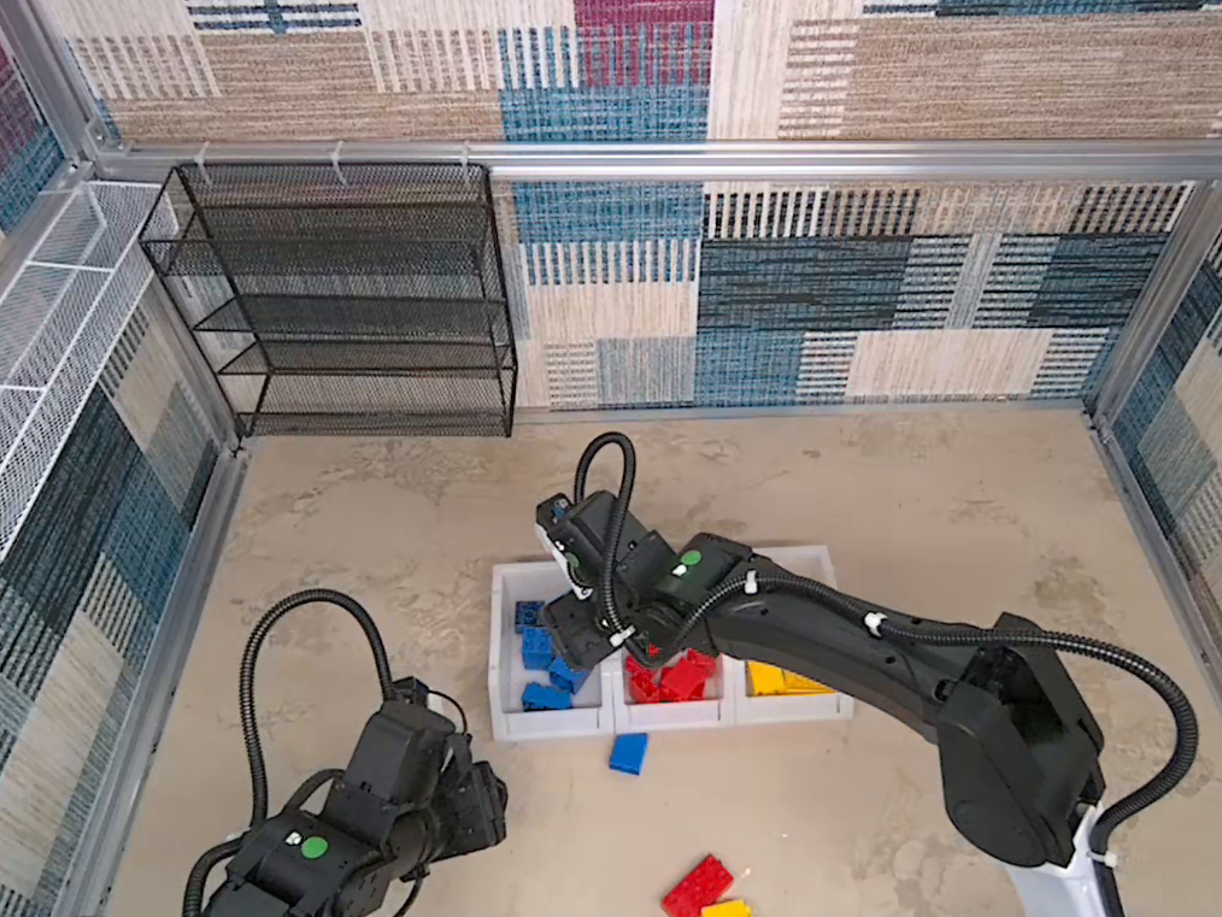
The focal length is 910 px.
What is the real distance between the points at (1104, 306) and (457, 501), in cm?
84.9
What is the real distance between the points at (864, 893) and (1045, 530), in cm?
51.3
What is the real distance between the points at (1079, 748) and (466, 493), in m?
0.793
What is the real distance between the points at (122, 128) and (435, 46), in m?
0.345
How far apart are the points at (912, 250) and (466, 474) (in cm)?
61.2
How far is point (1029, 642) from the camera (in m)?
0.537
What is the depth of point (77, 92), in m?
0.896
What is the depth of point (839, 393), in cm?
126.4
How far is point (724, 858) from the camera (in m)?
0.854
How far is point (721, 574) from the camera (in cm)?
64.8
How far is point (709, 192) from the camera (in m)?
1.022
